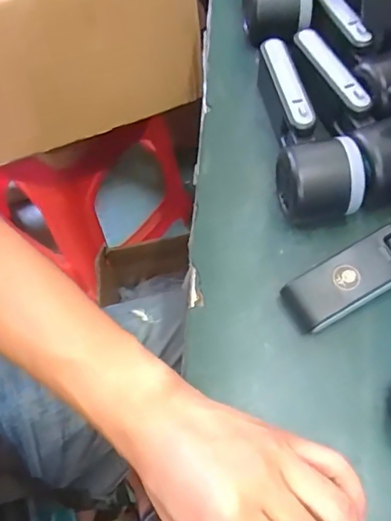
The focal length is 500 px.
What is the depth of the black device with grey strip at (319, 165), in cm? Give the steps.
Opposite edges: (279, 39), (301, 223)
Real size ≈ 14.9 cm
Size in the image = √((301 − 279)² + (223 − 39)²) = 185 px
Depth = focal length × real size / size in the image = 500 × 14.9 / 185 = 40.3 cm
